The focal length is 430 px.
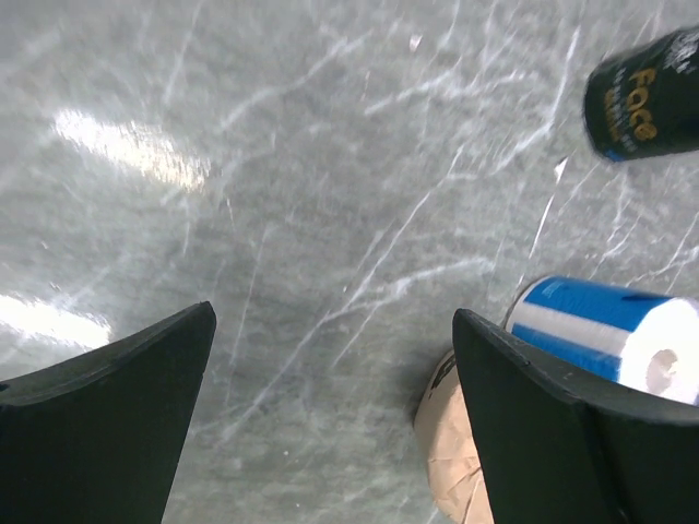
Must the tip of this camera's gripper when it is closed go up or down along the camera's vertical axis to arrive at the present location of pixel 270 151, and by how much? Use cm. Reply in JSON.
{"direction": "up", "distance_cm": 9.2}

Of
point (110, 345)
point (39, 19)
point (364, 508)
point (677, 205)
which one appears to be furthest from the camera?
point (677, 205)

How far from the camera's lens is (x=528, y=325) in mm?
353

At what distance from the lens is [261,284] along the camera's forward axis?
11.30 inches

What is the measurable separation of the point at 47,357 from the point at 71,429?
208 millimetres

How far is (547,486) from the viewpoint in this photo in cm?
7.7

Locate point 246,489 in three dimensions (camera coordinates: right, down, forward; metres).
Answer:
(-0.072, 0.158, 0.299)

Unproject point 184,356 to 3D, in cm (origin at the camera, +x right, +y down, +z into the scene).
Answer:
(-4.8, 2.7, 12.6)

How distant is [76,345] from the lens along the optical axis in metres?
0.248

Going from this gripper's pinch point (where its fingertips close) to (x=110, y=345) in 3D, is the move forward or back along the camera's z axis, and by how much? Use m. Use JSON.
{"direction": "back", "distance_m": 0.045}

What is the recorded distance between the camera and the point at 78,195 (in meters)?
0.240

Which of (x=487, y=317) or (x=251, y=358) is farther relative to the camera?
(x=487, y=317)

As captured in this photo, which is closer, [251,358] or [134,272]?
[134,272]

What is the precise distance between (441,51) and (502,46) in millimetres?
61

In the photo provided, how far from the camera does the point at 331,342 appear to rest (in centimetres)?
31.2

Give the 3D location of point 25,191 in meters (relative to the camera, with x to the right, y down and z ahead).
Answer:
(-0.176, -0.040, 0.230)

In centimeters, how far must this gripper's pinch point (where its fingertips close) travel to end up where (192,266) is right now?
15.2

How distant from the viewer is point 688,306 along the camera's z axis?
0.994ft

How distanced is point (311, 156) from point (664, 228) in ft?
1.304

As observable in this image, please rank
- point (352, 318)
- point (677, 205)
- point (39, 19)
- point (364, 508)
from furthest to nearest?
point (677, 205) → point (364, 508) → point (352, 318) → point (39, 19)

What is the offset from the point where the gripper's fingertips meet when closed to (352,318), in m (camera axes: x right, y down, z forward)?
(0.009, 0.022, 0.167)

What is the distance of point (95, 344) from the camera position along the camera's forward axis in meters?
0.252

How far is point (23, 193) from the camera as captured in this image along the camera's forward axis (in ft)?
0.755

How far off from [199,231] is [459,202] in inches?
7.85

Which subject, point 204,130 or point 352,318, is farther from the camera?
point 352,318

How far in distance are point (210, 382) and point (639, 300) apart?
0.996 feet

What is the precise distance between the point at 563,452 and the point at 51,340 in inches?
10.57
